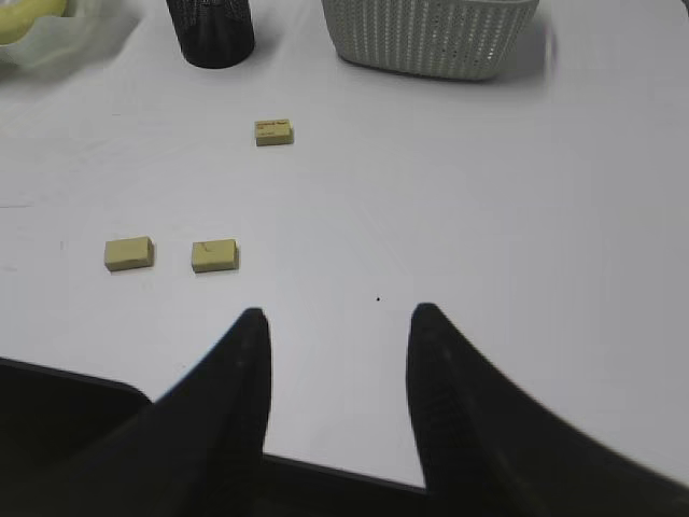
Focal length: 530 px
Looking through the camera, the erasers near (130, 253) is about 384 mm away.
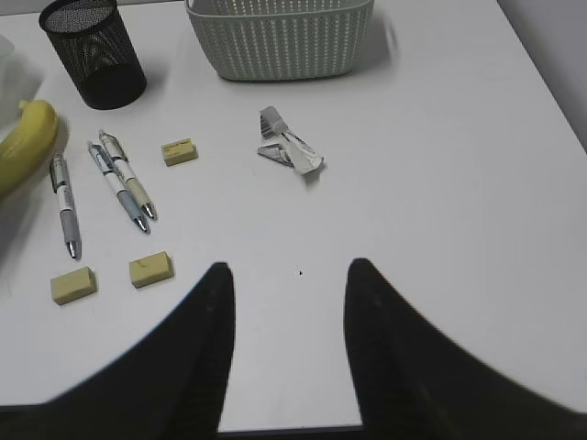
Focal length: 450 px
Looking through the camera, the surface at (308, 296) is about 357 mm away.
